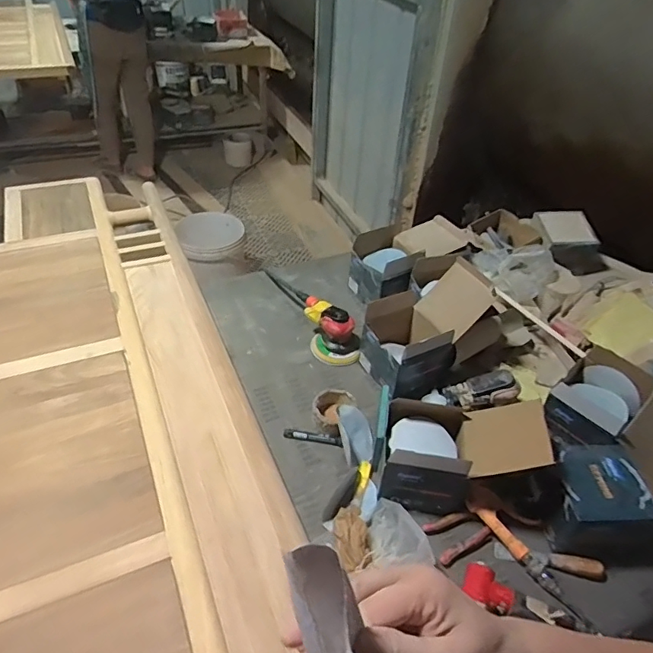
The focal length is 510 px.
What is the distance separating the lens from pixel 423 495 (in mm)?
850

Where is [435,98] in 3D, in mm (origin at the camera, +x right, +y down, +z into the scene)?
(511, -1067, 2380)

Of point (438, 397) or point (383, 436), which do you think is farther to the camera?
point (438, 397)

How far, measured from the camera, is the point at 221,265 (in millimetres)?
2435

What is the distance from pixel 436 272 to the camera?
51.14 inches

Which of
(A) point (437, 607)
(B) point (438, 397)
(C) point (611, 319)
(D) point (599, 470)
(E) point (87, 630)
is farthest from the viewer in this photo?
(C) point (611, 319)

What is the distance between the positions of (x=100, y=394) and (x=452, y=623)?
2.715 feet

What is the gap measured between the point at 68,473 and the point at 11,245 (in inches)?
30.34

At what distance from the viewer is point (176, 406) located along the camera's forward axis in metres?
0.972

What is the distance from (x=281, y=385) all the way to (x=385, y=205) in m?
1.989

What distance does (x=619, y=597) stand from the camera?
2.677 feet

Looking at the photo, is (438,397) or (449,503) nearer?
(449,503)

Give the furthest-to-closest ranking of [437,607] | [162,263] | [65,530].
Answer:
[162,263] > [65,530] > [437,607]

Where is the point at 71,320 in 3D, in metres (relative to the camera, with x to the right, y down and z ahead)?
(-0.564, -0.013, 1.127)

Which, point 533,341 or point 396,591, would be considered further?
point 533,341

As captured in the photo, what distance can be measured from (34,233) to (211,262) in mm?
1045

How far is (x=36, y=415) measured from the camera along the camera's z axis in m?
0.903

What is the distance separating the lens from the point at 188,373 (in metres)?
1.046

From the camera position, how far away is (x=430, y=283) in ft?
4.150

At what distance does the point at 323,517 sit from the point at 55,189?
4.358 ft

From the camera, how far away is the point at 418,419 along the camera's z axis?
2.991 feet

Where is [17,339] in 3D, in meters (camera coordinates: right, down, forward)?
(-0.666, 0.029, 1.096)

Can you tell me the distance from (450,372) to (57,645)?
84.2cm
